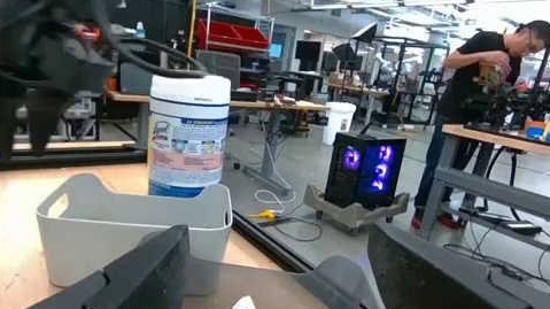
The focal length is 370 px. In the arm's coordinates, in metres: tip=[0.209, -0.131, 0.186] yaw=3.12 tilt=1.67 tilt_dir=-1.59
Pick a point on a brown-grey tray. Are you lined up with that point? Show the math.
Brown-grey tray: pixel (300, 299)
Going straight down, the gripper lands: below the image
Gap right in the image ≈ 0.074 m
Gap up in the image ≈ 0.244 m
Image right, in the arm's axes = (cos(yaw), sin(yaw)) = (cos(3.12), sin(3.12)) = (-1.000, 0.022)
Image up, in the arm's axes = (-sin(yaw), cos(yaw)) = (-0.022, -1.000)
Move = gap right · image right + gap up · image up = 0.074 · (-1.000, 0.022) + 0.244 · (-0.022, -1.000) = (-0.079, -0.242) m
Goal = tip + move = (0.209, -0.131) + (-0.079, -0.242) = (0.130, -0.373) m
Length of the move = √((-0.079)² + (-0.242)²) = 0.255 m
Lined up (within 0.02 m)? 0.255 ≥ 0.02, so no
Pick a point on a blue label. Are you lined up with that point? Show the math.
Blue label: pixel (188, 132)
Going straight down, the gripper lands: below the image
Gap right in the image ≈ -0.074 m
Gap up in the image ≈ 0.391 m
Image right, in the arm's axes = (cos(yaw), sin(yaw)) = (cos(3.12), sin(3.12)) = (-1.000, 0.022)
Image up, in the arm's axes = (-sin(yaw), cos(yaw)) = (-0.022, -1.000)
Move = gap right · image right + gap up · image up = -0.074 · (-1.000, 0.022) + 0.391 · (-0.022, -1.000) = (0.065, -0.393) m
Goal = tip + move = (0.209, -0.131) + (0.065, -0.393) = (0.274, -0.524) m
Length of the move = √(0.065² + (-0.393)²) = 0.398 m
Lined up (within 0.02 m)? 0.398 ≥ 0.02, so no
